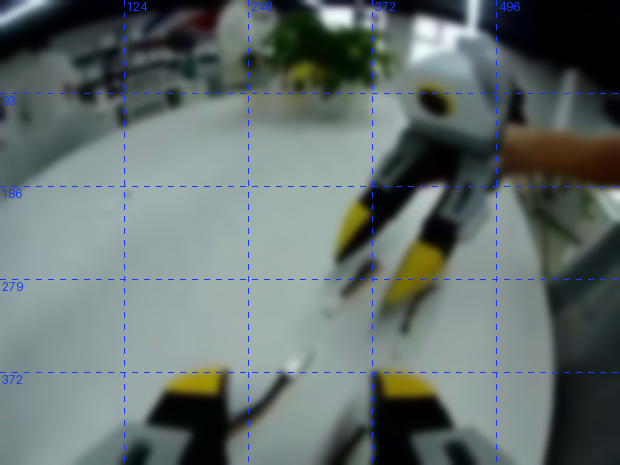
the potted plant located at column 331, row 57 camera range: 52.9 cm
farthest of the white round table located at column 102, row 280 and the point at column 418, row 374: the white round table located at column 102, row 280
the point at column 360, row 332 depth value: 17.8 cm
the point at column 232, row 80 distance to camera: 122.1 cm
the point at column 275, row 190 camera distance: 33.0 cm
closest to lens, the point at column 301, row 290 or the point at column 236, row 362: the point at column 236, row 362
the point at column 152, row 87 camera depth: 213.0 cm
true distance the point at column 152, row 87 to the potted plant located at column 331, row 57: 271.7 cm
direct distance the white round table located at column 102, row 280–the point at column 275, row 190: 23.8 cm
